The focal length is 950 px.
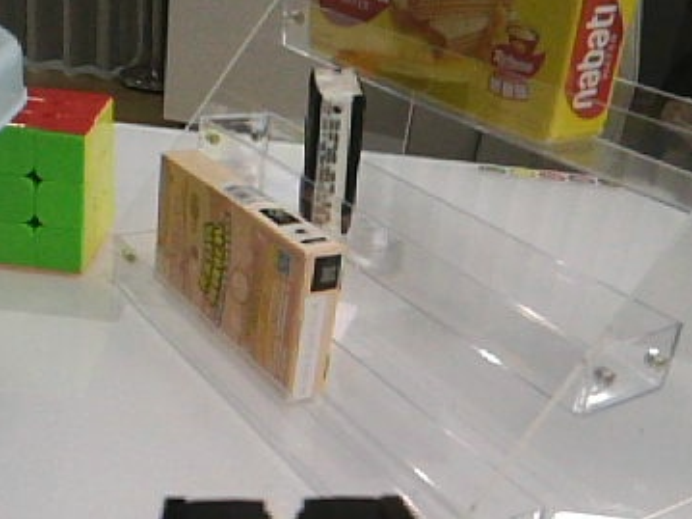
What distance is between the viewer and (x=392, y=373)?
0.521m

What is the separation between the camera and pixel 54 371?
482 millimetres

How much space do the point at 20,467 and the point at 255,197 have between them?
185 millimetres

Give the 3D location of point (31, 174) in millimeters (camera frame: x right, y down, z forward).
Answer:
(-188, -51, 560)

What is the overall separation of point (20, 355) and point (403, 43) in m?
0.262

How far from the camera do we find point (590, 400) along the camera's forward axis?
0.372 metres

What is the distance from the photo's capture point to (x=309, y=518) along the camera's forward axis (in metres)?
0.106

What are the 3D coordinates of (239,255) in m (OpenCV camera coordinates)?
(-0.056, -0.002, 0.499)

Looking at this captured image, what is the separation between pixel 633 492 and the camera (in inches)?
18.15

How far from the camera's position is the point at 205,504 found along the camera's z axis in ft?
0.347

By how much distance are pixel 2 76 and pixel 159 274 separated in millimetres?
289

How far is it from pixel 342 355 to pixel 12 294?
0.201 m

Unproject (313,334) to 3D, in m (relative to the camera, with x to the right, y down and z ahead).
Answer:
(-0.016, 0.037, 0.468)

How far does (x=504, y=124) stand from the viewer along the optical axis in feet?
1.530

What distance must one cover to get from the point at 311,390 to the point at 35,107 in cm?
26.0

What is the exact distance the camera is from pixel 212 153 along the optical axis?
1.870 ft

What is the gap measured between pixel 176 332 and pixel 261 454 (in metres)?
0.118

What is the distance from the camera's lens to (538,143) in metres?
0.453
